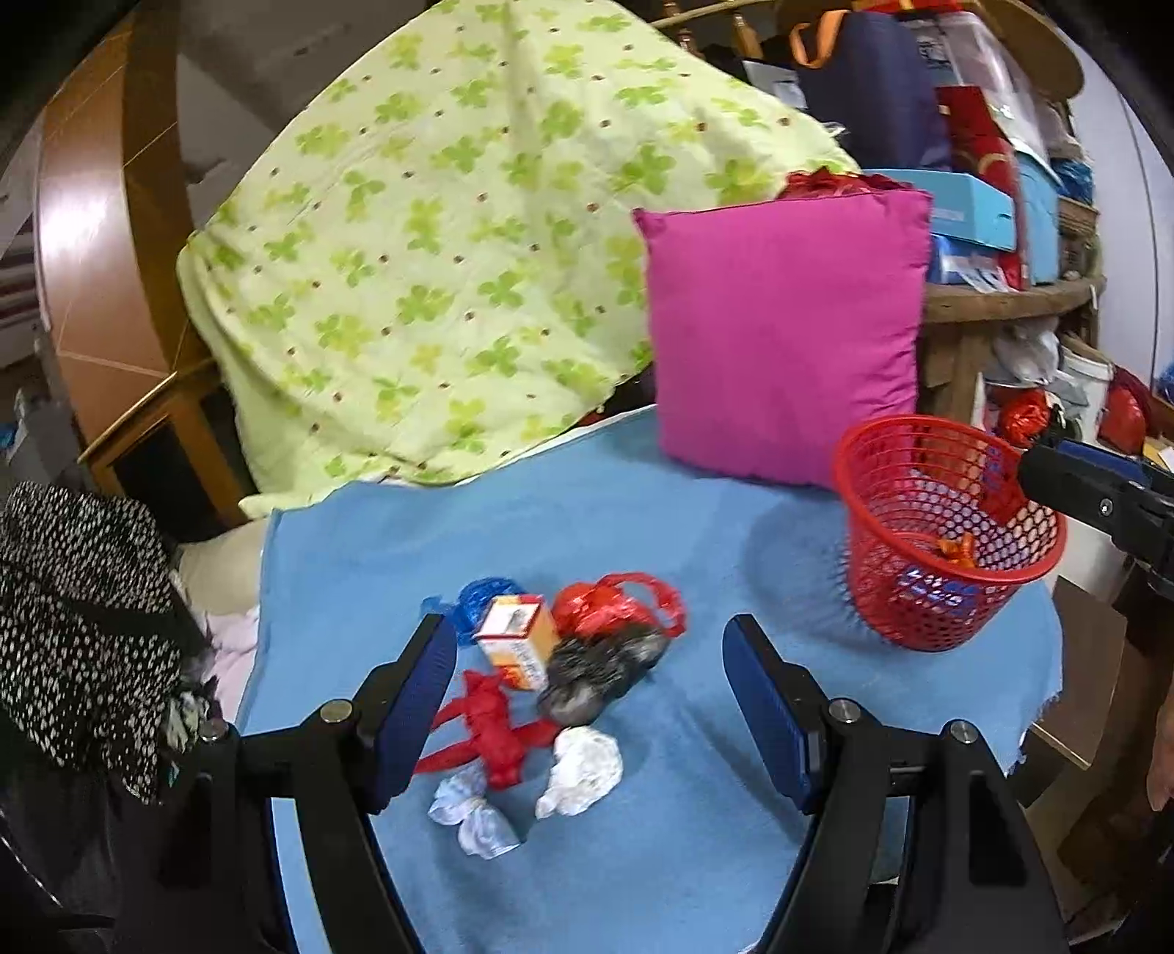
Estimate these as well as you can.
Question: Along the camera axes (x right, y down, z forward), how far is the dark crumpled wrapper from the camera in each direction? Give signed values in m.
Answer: [0.009, 0.132, 0.337]

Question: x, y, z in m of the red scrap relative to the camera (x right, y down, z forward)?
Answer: [-0.075, 0.185, 0.324]

